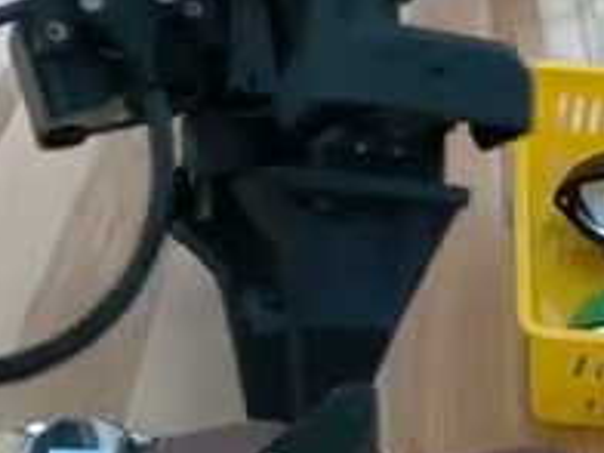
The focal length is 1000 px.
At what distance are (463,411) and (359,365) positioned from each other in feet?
0.264

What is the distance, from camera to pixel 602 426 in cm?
32.1

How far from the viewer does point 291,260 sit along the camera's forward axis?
0.259m

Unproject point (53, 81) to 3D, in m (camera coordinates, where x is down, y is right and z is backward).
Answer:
(-0.036, -0.061, -0.262)

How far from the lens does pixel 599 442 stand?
321 millimetres

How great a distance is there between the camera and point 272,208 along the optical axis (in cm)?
25.4

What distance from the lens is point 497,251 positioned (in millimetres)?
395

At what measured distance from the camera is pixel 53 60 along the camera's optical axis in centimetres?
26.2

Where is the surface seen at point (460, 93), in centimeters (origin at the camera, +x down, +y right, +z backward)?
(-3.0, 3.6, -22.6)

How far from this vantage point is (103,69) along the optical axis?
26.3 cm

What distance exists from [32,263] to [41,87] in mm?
146

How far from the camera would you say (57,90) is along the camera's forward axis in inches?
10.32

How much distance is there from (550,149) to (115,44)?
0.205 meters

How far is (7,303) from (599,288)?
0.220m

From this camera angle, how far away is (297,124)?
24.1cm

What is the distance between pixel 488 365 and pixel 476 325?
0.065 ft

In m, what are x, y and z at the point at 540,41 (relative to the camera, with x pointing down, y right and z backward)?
(-0.097, 0.127, -0.521)
